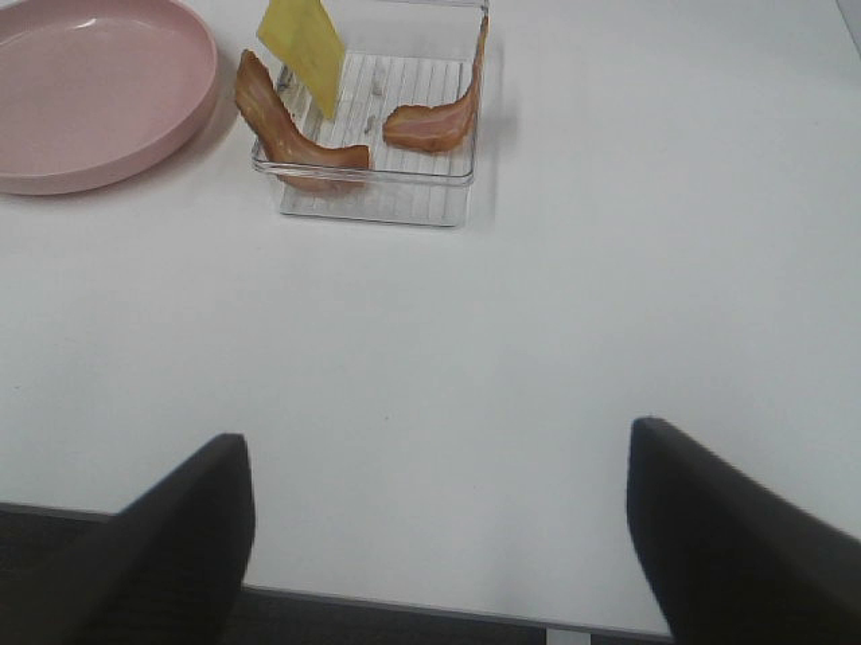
- How distant is the bacon strip at (423, 128) from the gripper fingertips? Roughly is fine. Tell me briefly.
- Around 370 mm to the bacon strip at (423, 128).
- How distant is the cheese from the gripper fingertips? Roughly is fine. Tell me briefly.
- Around 402 mm to the cheese.
